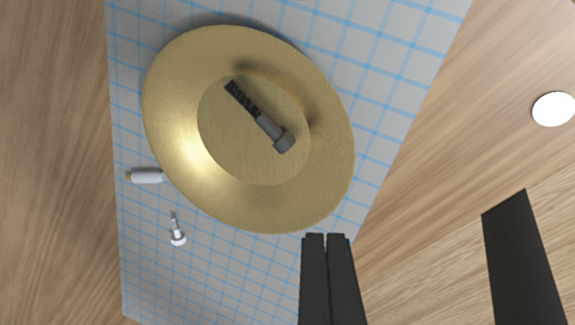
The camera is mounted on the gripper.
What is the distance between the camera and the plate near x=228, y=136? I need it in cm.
29.4 centimeters

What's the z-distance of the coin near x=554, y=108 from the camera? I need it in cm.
21.3 centimeters

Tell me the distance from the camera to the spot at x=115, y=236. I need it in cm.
42.0 centimeters

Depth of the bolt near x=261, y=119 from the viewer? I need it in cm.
26.2 centimeters

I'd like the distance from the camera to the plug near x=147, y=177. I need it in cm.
33.7 centimeters

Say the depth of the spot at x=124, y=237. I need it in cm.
41.4 centimeters

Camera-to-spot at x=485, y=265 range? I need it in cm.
126.7 centimeters

